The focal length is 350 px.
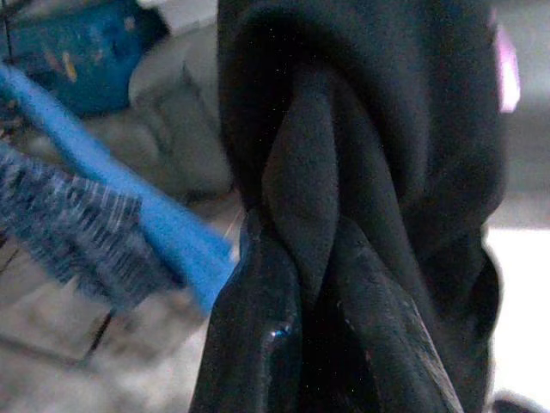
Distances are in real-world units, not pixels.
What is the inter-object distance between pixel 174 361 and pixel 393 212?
3.127 ft

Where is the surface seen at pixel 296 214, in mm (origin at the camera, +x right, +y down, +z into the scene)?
(4, 2, 66)

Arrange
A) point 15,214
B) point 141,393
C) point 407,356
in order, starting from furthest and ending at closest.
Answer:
point 141,393
point 15,214
point 407,356

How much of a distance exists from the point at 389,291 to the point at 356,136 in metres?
0.04

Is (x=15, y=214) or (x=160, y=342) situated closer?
(x=15, y=214)

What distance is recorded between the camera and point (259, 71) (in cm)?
7.9

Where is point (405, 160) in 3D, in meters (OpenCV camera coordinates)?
(0.034, -0.012, 0.092)

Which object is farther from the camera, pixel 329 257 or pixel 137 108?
pixel 137 108

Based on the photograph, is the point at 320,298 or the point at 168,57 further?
the point at 168,57

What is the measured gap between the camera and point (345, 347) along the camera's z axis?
0.192 feet

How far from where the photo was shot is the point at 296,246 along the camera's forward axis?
0.07 m

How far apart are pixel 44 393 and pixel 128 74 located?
88.9 centimetres

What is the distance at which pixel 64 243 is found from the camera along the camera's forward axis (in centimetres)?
48.9

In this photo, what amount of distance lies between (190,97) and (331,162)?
915 millimetres

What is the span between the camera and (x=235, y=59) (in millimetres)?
78

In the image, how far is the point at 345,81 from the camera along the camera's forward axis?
0.07 m

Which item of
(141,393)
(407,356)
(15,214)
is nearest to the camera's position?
(407,356)

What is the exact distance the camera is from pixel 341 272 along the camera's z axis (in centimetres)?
6.3

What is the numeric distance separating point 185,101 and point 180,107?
22 millimetres

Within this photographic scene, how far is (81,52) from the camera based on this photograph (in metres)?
0.89

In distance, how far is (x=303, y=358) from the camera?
0.07 meters

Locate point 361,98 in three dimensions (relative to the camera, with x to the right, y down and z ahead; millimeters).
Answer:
(19, -24, 78)
